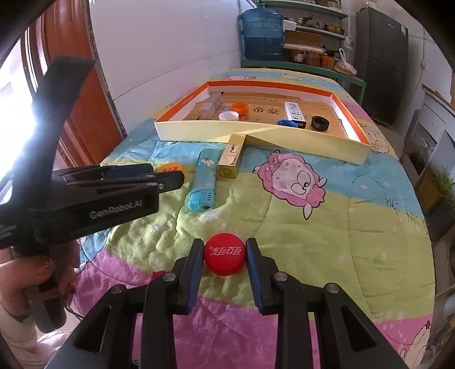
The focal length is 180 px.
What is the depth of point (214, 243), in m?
0.118
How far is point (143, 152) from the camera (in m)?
0.233
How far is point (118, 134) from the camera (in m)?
0.271
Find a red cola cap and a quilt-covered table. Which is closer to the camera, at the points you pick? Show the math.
Red cola cap: at (224, 257), depth ≈ 11.2 cm
Quilt-covered table: at (326, 227), depth ≈ 13.3 cm
Comparison: 11.2 < 13.3
Answer: red cola cap
